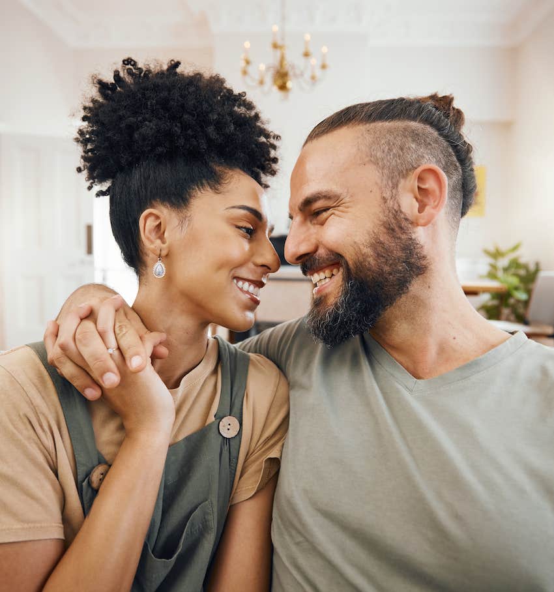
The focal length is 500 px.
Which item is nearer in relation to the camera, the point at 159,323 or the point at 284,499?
the point at 284,499

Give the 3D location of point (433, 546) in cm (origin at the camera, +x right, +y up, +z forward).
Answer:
(28, -44, 88)

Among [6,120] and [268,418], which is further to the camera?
[6,120]

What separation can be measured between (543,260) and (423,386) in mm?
5661

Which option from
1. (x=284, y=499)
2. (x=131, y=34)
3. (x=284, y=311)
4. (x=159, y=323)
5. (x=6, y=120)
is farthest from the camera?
(x=131, y=34)

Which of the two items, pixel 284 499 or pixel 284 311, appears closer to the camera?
pixel 284 499

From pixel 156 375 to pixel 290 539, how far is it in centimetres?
43

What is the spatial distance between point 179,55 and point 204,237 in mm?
6420

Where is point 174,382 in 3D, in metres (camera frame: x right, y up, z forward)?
(-0.25, -0.21, 1.21)

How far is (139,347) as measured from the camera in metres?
0.98

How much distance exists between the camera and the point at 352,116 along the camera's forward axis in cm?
128

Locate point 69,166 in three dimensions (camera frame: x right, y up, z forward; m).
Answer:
(-2.54, 1.58, 6.09)

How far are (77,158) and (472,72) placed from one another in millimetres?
5228

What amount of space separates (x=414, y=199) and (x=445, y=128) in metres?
0.24

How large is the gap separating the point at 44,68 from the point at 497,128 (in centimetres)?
591

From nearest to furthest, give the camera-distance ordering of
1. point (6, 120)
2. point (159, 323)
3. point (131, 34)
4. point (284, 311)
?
point (159, 323) < point (284, 311) < point (6, 120) < point (131, 34)

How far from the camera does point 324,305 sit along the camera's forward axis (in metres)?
1.21

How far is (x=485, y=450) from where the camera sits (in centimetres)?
92

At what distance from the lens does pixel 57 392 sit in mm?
996

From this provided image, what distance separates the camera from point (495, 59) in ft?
21.3

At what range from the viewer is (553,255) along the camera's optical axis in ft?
18.7

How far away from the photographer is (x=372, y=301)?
117 centimetres

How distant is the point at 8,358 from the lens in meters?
1.00
